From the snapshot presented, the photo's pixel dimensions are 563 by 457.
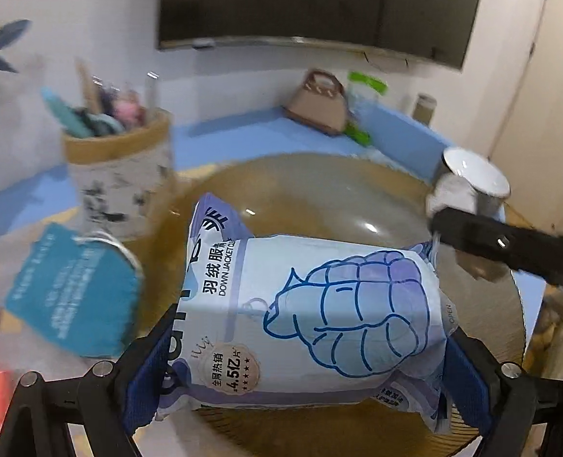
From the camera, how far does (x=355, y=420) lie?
16.5 cm

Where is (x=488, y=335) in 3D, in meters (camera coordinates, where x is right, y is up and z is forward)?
(0.148, -0.079, 0.169)

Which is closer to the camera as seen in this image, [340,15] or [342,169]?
[342,169]

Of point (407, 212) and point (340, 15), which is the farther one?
point (340, 15)

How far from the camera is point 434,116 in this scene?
1.094 m

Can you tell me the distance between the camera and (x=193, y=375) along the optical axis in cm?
7.3

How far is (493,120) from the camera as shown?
1716 mm

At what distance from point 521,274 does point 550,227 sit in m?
2.396

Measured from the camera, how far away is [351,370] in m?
0.073

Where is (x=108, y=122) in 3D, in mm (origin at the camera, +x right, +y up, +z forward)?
(-135, 80, 192)

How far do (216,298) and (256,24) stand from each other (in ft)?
1.307

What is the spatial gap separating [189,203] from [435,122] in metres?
1.256

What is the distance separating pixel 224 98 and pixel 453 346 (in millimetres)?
540

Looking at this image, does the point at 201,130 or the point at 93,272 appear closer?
the point at 93,272

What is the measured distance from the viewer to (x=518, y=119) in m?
1.702

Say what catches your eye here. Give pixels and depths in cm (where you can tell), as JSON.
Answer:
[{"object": "soft white-and-blue wipes pack", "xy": [313, 312], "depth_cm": 7.6}, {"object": "beige handbag", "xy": [318, 101], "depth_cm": 50.6}, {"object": "round amber glass plate", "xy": [332, 442]}, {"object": "teal packet", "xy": [75, 293], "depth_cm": 19.3}]

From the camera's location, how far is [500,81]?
4.539 ft

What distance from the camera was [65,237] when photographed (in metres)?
0.214
